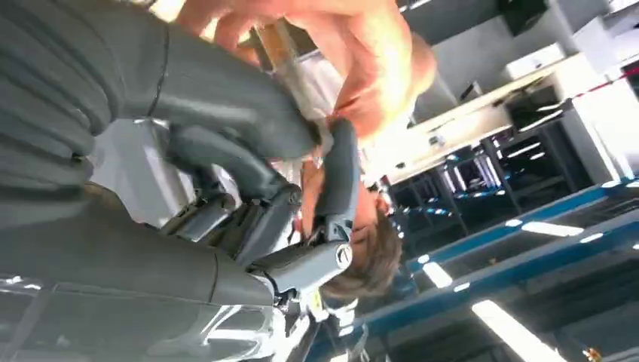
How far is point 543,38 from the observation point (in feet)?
7.846

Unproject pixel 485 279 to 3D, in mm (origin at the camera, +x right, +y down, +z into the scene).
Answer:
(1678, 972, 3281)

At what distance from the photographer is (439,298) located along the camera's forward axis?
3.306 meters

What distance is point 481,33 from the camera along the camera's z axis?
2.503 meters

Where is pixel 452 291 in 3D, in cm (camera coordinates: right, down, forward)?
(134.4, 109.6, 329.1)

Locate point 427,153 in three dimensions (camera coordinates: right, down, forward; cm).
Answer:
(91.9, -25.6, 278.1)

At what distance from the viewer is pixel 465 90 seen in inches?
96.19

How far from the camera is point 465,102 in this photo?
2.408 metres

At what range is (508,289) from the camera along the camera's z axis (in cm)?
328.0

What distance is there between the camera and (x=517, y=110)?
2623 mm

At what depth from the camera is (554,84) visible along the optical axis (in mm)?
2469

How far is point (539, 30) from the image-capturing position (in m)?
2.403
